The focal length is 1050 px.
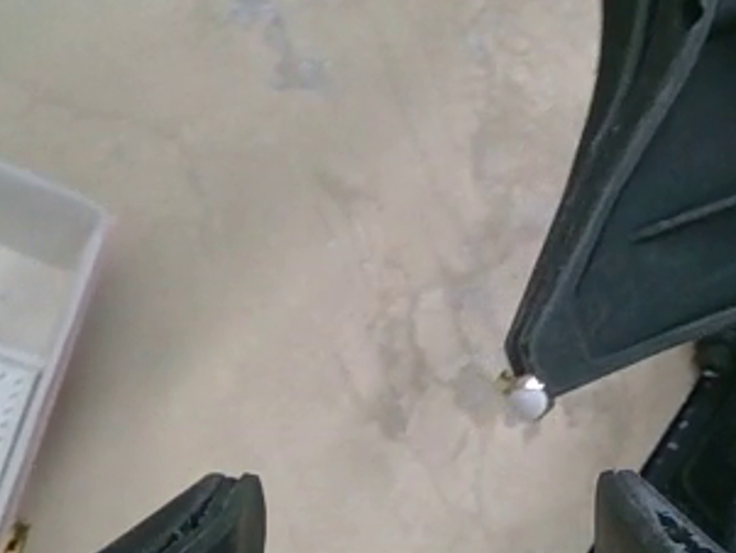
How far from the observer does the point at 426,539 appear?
423 mm

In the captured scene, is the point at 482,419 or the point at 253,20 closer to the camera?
the point at 482,419

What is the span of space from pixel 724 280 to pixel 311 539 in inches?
9.18

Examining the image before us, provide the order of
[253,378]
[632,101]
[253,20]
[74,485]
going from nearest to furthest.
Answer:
[632,101] < [74,485] < [253,378] < [253,20]

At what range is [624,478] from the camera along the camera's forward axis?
13.7 cm

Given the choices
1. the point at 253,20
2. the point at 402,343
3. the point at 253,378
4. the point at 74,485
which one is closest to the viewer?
the point at 74,485

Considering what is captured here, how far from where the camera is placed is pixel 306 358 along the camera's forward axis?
43.5 cm

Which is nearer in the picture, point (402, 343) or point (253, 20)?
point (402, 343)

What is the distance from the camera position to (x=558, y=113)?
1.858ft

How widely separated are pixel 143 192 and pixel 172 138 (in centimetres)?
3.0

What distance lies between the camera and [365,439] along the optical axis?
0.430 m

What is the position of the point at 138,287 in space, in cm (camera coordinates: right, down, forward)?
(-8.7, 0.5, 41.5)

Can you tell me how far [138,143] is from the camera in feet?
1.452

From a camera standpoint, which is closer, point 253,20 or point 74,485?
point 74,485

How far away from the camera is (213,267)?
1.421ft

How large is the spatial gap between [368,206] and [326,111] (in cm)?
5.0

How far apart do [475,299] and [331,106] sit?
0.367 feet

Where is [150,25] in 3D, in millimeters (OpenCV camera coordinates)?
(-92, -108, 470)

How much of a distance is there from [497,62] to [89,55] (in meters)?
0.216

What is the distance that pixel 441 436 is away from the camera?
0.447 metres

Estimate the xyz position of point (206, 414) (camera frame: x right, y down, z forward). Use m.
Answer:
(-0.060, 0.053, 0.405)

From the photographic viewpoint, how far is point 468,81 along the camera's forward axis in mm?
545

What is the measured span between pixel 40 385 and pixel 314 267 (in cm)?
17.4
